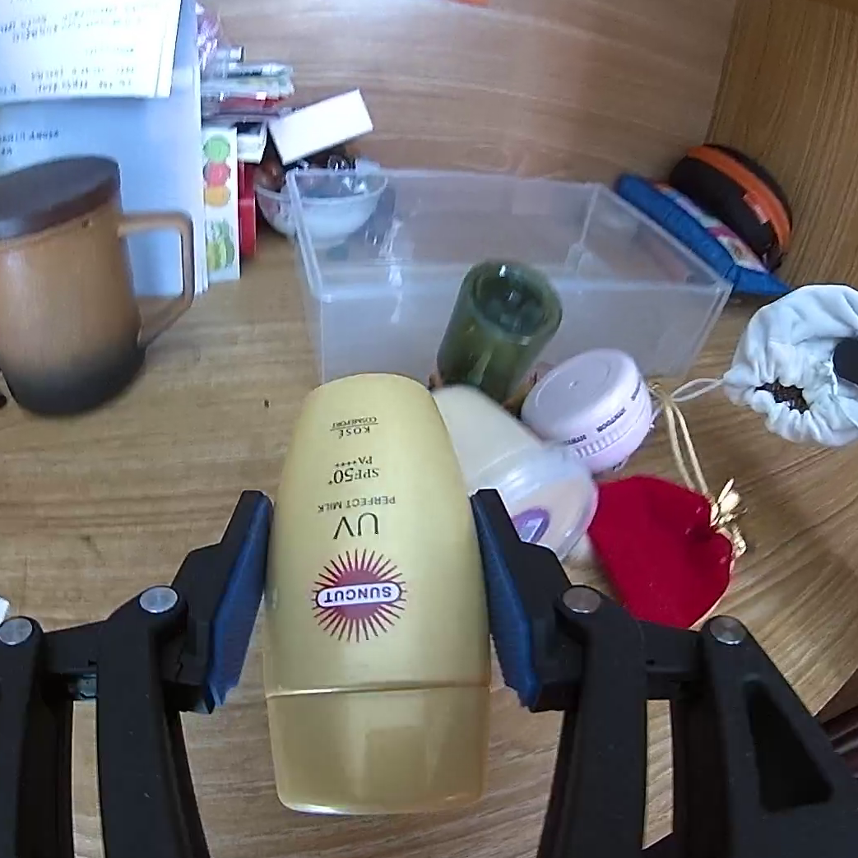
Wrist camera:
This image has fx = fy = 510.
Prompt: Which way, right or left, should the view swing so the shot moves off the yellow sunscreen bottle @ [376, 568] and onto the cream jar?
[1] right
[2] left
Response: 1

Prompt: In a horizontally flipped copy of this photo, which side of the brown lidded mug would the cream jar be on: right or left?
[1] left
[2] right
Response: 1

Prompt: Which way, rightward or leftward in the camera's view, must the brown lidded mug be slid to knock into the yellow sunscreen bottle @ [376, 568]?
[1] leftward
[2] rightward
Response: 2

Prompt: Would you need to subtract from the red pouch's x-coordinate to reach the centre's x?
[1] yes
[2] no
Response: 1

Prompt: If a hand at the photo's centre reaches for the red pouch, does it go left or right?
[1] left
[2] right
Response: 2

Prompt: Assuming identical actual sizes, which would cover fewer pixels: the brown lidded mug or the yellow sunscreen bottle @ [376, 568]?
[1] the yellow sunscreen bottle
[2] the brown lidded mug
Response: 2

